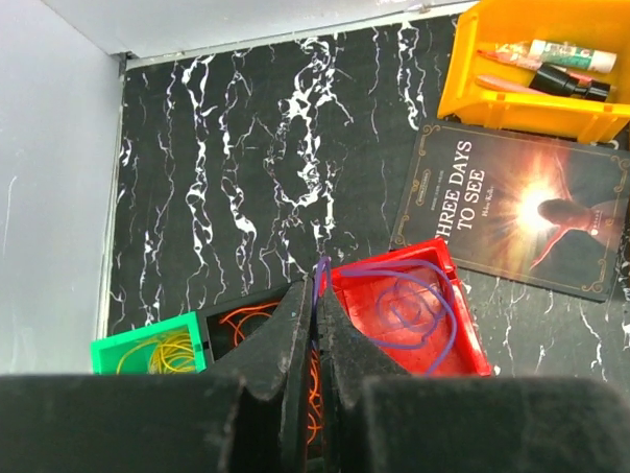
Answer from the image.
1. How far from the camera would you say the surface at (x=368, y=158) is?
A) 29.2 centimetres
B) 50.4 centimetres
B) 50.4 centimetres
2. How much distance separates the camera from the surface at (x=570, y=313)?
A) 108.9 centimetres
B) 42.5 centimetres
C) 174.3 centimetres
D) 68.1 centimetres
B) 42.5 centimetres
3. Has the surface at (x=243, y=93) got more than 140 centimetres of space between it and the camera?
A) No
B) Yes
A) No
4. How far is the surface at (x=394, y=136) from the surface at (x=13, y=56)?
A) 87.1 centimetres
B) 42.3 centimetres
B) 42.3 centimetres
